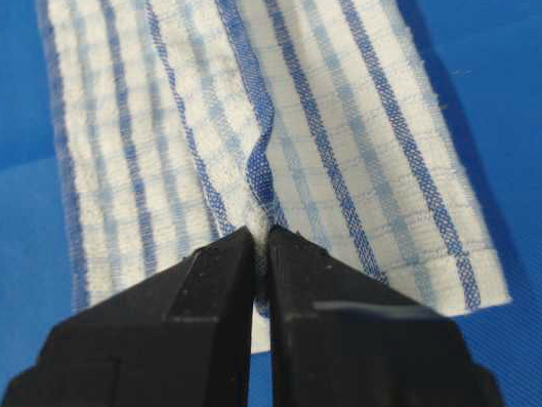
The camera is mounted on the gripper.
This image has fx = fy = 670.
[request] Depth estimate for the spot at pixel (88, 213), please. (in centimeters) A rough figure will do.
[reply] 25 centimeters.
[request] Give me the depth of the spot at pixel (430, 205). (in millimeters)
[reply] 224 millimeters.
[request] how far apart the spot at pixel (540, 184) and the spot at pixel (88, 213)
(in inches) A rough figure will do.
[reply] 6 inches.
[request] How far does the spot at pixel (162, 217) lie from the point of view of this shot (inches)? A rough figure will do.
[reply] 10 inches.
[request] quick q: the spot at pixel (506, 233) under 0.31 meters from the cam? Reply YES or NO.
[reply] YES.
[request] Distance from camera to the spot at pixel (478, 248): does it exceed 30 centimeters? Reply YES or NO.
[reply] NO.
